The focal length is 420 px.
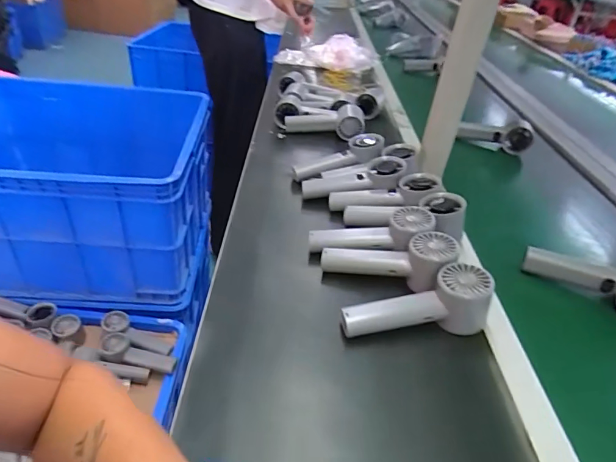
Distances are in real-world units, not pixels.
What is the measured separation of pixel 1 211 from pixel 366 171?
2.369 ft

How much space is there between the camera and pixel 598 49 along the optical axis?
5.483ft

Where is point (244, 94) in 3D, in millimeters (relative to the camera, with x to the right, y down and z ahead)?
(-199, -430, 1337)

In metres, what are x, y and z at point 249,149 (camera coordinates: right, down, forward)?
(-0.110, -0.154, 0.802)

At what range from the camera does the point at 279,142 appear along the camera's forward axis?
0.874m

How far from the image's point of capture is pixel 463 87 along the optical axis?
684 millimetres

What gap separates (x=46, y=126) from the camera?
46.04 inches

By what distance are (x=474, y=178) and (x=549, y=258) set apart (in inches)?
18.84

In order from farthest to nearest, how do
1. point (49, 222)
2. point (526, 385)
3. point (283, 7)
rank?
point (283, 7), point (49, 222), point (526, 385)

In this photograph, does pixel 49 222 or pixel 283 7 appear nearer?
pixel 49 222

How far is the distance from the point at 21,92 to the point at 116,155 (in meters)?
0.278

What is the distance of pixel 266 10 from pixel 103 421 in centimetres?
119.0

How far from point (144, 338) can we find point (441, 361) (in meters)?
0.690

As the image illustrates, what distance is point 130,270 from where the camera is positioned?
0.928 m

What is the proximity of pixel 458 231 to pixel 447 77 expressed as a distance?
0.267 meters

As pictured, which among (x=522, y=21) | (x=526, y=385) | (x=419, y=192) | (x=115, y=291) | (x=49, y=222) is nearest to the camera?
(x=526, y=385)

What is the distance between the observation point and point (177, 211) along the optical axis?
85.0 centimetres

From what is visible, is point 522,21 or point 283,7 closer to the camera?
point 283,7

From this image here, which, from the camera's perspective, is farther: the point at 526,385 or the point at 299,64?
the point at 299,64

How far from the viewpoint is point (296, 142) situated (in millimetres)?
876

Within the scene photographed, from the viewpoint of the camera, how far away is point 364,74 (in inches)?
50.60

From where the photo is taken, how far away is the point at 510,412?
388mm

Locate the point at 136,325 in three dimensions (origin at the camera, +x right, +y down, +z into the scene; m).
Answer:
(-0.383, 0.210, 0.932)
